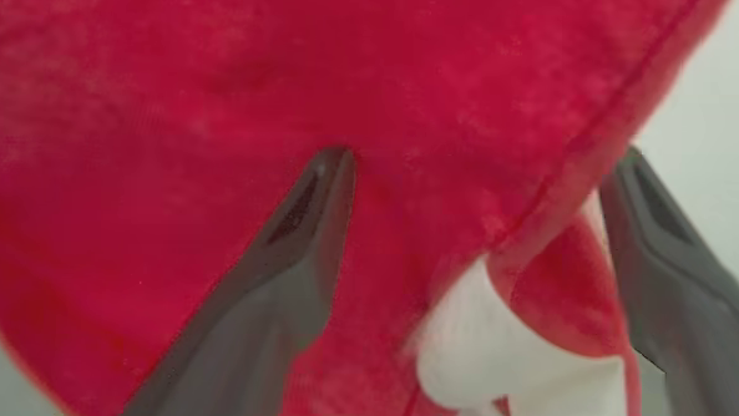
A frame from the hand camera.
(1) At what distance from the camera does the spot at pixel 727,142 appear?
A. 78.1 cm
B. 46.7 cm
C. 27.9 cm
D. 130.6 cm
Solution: B
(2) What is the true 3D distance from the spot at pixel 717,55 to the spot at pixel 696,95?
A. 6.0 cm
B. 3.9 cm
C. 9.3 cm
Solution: B
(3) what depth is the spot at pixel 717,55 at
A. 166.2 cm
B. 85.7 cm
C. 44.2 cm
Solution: C
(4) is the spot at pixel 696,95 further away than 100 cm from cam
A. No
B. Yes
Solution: A
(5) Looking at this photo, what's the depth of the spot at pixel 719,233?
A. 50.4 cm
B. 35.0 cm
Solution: A
